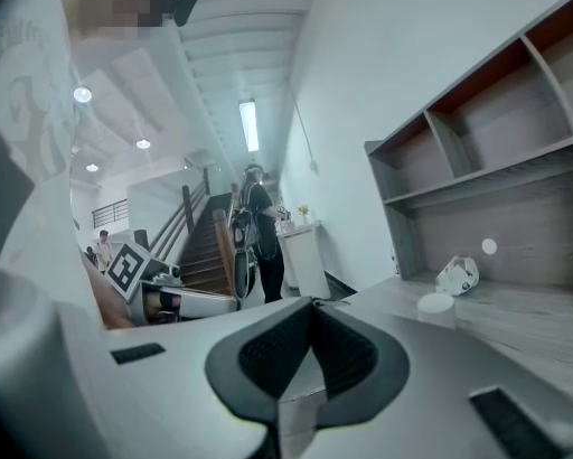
(1) What's farther from the viewpoint: the cup near (437,306) or the point at (225,283)?
Solution: the point at (225,283)
(2) Check whether the distance from the camera to the point at (382,77) is below 100 cm. (yes/no)
Solution: yes
(3) How much distance lies between the point at (382,77) and the cup near (437,306), point to point?
Solution: about 92.3 cm
(4) What's the depth to the point at (318,239)?
Solution: about 228.6 cm
(5) Estimate the camera's range to the point at (358,68).
Solution: about 63.1 cm
(6) Do you think the point at (206,237) or the point at (405,208) is closer to the camera?
Solution: the point at (405,208)
(7) camera to the point at (337,218) distance pls
Solution: about 151.1 cm
